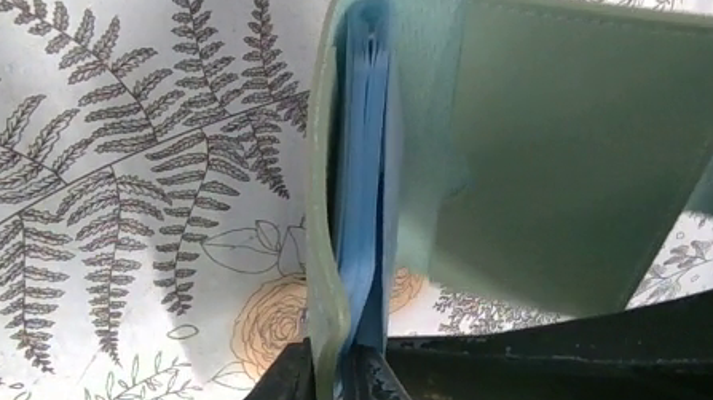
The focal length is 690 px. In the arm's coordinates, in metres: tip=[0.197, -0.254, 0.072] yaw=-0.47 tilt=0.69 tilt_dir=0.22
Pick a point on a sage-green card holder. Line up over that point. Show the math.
Sage-green card holder: at (570, 99)
Going straight down, the gripper lands at: (216, 260)
Error right in the image ≈ 0.058 m
Error up in the image ≈ 0.051 m
Image right, in the arm's axes = (cos(yaw), sin(yaw)) = (cos(-0.47), sin(-0.47)) = (0.892, -0.453)
Image up, in the arm's axes = (-sin(yaw), cos(yaw)) = (0.453, 0.892)
Move = error right × image right + error up × image up = 0.058 × (0.892, -0.453) + 0.051 × (0.453, 0.892) = (0.075, 0.019) m
New position = tip + move = (0.197, -0.254) + (0.075, 0.019) = (0.272, -0.235) m
Distance to move = √(0.075² + 0.019²) = 0.077 m
Lined up before the move (within 0.02 m)? 0.077 ≥ 0.02, so no
